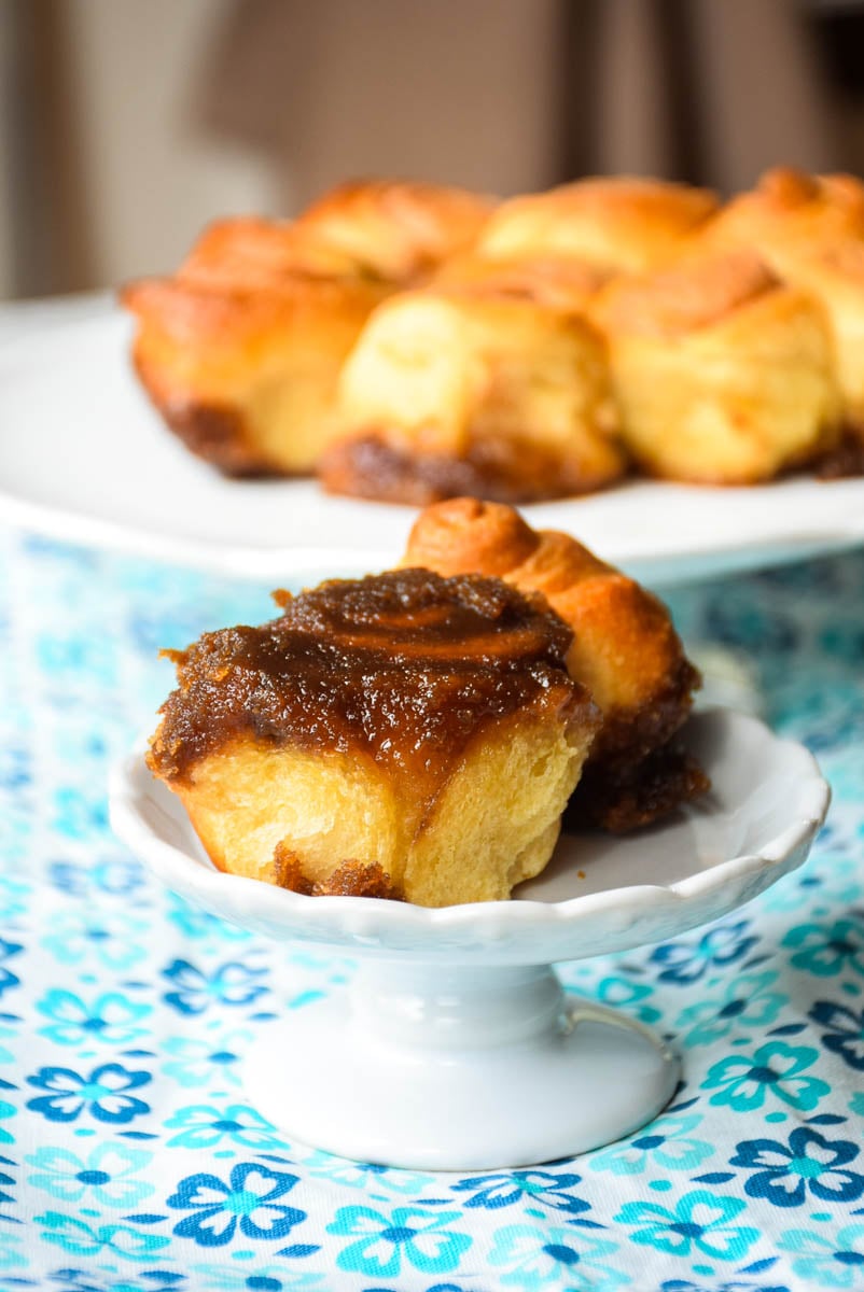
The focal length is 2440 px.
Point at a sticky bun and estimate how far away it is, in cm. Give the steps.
Pixel: (381, 741)
Opposite edges: (149, 756), (595, 721)
Size in pixels = √((595 − 149)² + (756 − 721)²) = 447 px
Real size ≈ 7.6 cm
Depth = focal length × real size / size in pixels = 2440 × 7.6 / 447 = 41.5 cm
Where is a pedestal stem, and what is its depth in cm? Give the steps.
Pixel: (455, 1006)
Opposite edges: (350, 1002), (562, 1006)
Size in pixels = √((562 − 350)² + (1006 − 1002)²) = 212 px
Real size ≈ 3.8 cm
Depth = focal length × real size / size in pixels = 2440 × 3.8 / 212 = 43.7 cm
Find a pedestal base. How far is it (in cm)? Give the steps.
Pixel: (457, 1071)
Opposite edges: (244, 1071), (678, 1071)
Size in pixels = 678 − 244 = 434 px
Real size ≈ 7.8 cm
Depth = focal length × real size / size in pixels = 2440 × 7.8 / 434 = 43.9 cm
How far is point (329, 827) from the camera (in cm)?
40.7
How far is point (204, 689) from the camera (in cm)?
41.2
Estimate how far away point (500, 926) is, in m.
0.390
